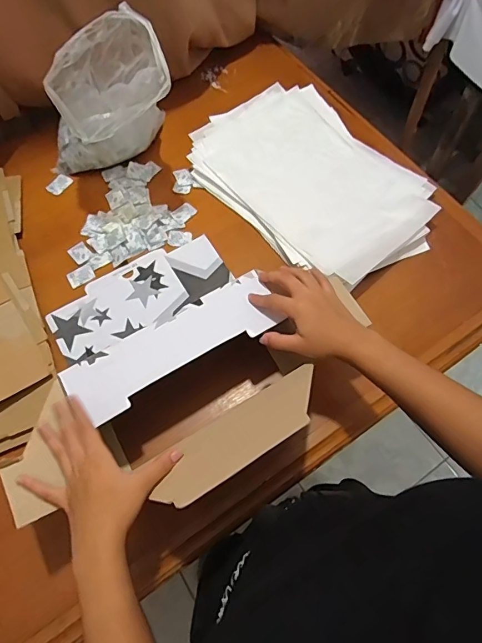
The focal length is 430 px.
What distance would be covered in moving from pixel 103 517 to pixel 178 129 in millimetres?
683

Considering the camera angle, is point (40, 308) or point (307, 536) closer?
point (307, 536)

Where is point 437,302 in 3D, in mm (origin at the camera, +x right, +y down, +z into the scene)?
(305, -30, 675)

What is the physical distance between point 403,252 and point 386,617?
0.49 m

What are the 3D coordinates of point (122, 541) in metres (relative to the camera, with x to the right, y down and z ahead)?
(-0.105, 0.195, 0.385)

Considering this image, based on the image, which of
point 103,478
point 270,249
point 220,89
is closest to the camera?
point 103,478

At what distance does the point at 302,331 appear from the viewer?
1.640ft

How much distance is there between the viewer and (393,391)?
0.46 meters

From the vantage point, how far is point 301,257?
2.212ft

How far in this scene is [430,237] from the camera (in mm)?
715

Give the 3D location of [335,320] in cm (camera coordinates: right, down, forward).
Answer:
(10.6, -0.1, 48.8)

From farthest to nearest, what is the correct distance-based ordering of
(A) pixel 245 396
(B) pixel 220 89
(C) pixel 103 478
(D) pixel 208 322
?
(B) pixel 220 89 > (A) pixel 245 396 > (D) pixel 208 322 > (C) pixel 103 478

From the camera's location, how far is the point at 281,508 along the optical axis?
1.469 feet

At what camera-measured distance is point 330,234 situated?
690 millimetres

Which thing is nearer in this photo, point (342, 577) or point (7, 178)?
point (342, 577)

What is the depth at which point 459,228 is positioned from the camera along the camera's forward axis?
724 mm

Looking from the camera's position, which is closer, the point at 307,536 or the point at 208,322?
the point at 307,536

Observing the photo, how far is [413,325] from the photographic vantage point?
0.66 meters

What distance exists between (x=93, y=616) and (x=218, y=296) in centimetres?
35.3

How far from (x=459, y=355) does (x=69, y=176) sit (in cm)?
71.4

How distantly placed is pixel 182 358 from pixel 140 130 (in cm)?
45.8

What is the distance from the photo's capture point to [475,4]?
862mm

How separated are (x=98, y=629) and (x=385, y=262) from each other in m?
0.59
